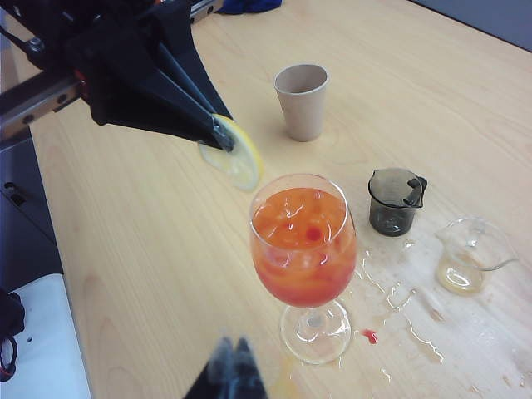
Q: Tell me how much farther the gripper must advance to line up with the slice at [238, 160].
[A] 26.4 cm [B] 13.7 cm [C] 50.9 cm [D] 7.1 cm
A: B
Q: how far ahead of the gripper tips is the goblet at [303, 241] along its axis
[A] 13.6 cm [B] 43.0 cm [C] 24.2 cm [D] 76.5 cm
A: A
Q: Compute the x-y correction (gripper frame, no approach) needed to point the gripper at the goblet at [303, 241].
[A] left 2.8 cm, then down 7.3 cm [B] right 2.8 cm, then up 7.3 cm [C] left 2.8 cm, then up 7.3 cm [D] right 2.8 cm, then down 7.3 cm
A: D
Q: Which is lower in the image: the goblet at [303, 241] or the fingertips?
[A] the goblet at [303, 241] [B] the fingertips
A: B
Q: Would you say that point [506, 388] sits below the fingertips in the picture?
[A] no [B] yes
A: B
